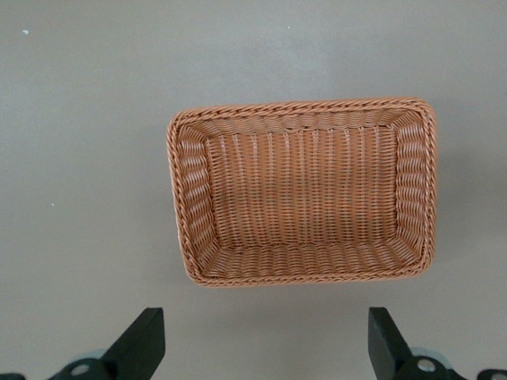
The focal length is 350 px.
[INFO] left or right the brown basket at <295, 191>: right
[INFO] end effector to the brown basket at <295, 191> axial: 34.8 centimeters
